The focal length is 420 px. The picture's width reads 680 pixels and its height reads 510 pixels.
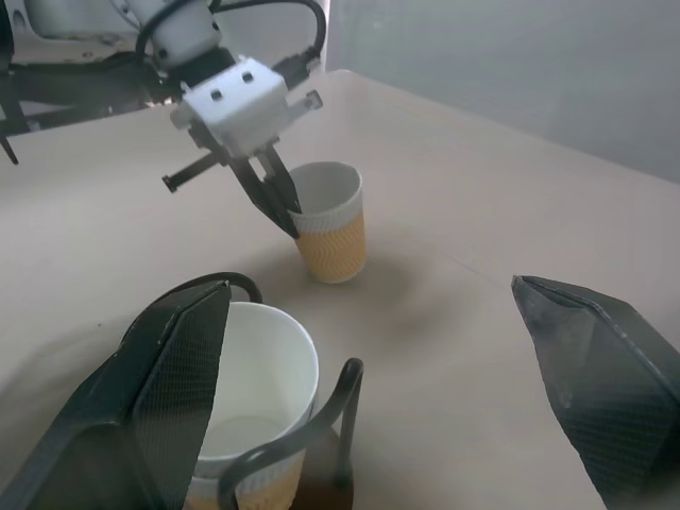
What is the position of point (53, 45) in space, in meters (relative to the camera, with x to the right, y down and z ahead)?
(-0.173, -0.129, 0.255)

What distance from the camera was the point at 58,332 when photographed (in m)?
0.333

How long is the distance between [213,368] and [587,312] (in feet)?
0.242

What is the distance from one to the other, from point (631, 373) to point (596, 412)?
11 mm

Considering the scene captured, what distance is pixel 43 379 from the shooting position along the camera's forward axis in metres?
0.299

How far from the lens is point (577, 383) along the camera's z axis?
0.076 meters

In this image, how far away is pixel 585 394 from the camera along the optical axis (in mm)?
74

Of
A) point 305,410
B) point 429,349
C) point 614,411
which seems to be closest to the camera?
point 614,411

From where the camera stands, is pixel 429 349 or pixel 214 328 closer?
pixel 214 328

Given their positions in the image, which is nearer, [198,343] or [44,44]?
[198,343]

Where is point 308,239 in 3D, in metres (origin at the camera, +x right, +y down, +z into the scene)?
(-0.021, -0.012, 0.336)

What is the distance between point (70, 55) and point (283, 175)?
0.512 feet

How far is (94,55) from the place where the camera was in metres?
0.272

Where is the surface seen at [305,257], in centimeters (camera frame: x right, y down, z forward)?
(-2.5, 0.3, 36.2)

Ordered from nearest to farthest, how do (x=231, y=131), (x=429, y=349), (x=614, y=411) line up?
(x=614, y=411) → (x=231, y=131) → (x=429, y=349)

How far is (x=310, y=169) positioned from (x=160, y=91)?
0.135 metres

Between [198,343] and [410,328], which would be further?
[410,328]

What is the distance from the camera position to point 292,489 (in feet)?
0.700

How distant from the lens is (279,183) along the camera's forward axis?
31.0cm

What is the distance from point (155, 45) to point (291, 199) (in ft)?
0.437

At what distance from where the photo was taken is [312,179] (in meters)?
0.373

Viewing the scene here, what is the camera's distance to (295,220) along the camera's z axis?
12.74 inches

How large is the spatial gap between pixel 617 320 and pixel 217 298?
0.251 feet
